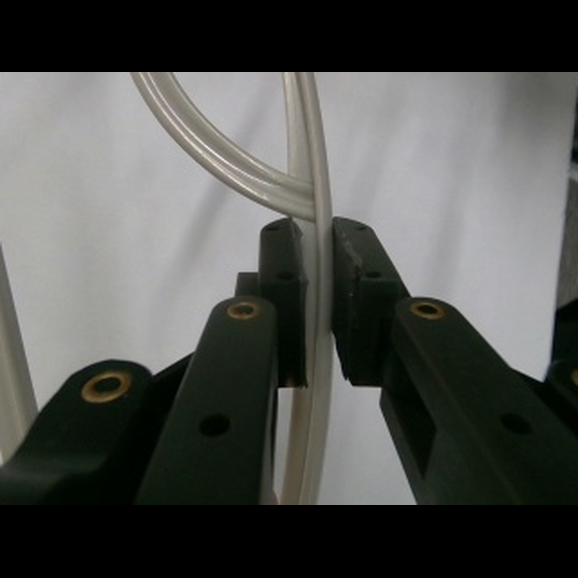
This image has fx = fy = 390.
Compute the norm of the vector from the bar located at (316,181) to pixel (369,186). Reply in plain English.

Between the bar located at (316,181) and pixel (369,186), the distance is 126 mm.

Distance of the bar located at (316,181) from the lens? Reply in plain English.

The bar located at (316,181) is at a depth of 109 mm.

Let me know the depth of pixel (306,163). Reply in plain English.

In camera coordinates, pixel (306,163) has a depth of 112 mm.

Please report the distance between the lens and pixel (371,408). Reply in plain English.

The depth of pixel (371,408) is 181 mm.

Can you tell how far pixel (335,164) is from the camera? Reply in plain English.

Pixel (335,164) has a depth from the camera of 226 mm.

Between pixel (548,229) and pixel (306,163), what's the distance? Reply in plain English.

Measured point to point, pixel (548,229) and pixel (306,163) are 198 mm apart.

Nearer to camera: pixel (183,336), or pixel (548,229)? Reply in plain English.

Pixel (183,336) and pixel (548,229) differ in depth, and the closer of them is pixel (183,336).

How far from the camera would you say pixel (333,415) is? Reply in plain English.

Pixel (333,415) has a depth from the camera of 177 mm.

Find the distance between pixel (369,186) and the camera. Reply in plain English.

The estimated depth of pixel (369,186) from the camera is 225 mm.

